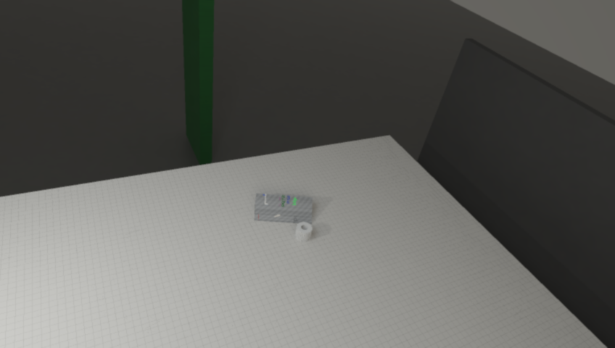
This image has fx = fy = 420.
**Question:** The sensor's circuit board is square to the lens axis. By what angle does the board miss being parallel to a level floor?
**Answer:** About 52°

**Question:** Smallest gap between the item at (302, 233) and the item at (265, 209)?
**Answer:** About 1.7 cm

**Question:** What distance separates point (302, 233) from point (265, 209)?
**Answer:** About 8.8 cm

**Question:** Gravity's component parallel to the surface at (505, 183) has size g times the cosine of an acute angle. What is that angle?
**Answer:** About 0°

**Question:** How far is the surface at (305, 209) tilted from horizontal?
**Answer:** About 33°

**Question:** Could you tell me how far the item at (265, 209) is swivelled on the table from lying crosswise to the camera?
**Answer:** About 4°

